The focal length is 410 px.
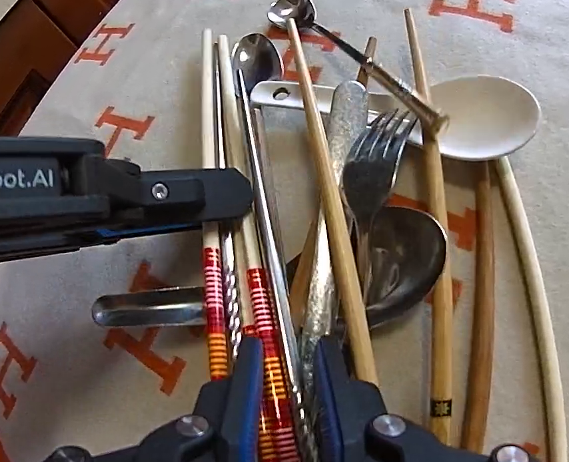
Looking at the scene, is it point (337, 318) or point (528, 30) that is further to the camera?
point (528, 30)

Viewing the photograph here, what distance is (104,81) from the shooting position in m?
0.25

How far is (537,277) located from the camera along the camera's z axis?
0.12 m

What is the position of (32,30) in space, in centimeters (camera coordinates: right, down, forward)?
(-25.0, -20.1, 31.2)

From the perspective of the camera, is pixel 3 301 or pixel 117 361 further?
pixel 3 301

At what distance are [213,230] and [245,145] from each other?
1.75 inches

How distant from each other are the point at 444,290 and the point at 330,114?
0.08 meters

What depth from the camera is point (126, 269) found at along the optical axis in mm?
181

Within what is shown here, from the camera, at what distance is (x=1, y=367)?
18.7 cm

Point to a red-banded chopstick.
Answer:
(269,382)

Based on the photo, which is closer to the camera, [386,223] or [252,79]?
[386,223]

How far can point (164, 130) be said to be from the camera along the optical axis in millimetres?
208

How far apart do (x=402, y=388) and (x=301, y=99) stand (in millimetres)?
124

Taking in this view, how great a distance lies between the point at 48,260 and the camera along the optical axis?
202mm

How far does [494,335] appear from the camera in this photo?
0.397 ft

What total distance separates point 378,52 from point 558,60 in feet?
0.30

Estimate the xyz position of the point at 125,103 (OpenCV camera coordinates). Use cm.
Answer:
(-9.8, -7.9, 23.0)

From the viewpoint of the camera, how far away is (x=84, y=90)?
25.4 cm
